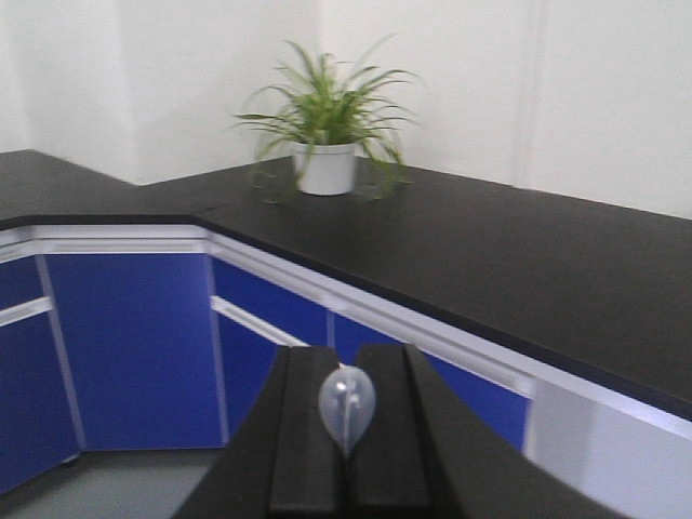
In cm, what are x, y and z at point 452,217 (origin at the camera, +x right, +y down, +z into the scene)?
(23.9, -5.3, 117.9)

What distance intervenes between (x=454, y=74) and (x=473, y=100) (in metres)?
0.090

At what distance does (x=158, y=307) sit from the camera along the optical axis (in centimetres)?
128.0

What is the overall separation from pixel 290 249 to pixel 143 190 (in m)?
0.554

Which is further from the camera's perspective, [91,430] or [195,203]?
[91,430]

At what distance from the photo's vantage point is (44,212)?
1.192m

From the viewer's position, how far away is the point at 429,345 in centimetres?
85.0

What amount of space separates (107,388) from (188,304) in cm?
32.8

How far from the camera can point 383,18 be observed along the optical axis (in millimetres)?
1577

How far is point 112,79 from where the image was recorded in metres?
1.337

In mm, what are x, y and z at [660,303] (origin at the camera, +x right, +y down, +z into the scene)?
(475, 93, 809)

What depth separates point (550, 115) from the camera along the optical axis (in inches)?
52.57

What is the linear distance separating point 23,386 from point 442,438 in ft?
4.767

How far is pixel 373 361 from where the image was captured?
0.358ft

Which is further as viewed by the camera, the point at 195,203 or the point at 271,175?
the point at 271,175

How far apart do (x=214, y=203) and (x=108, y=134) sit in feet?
1.354

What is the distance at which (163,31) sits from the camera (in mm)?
1348

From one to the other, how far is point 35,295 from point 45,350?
0.144 metres

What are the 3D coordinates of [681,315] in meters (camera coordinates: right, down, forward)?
(0.488, 0.106, 0.778)

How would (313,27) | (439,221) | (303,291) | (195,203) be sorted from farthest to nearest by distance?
(313,27) → (195,203) → (439,221) → (303,291)

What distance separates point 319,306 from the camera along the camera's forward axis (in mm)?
1020

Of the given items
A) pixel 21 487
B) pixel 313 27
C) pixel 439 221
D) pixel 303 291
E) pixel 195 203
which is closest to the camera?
pixel 303 291

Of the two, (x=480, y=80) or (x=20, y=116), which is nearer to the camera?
(x=480, y=80)
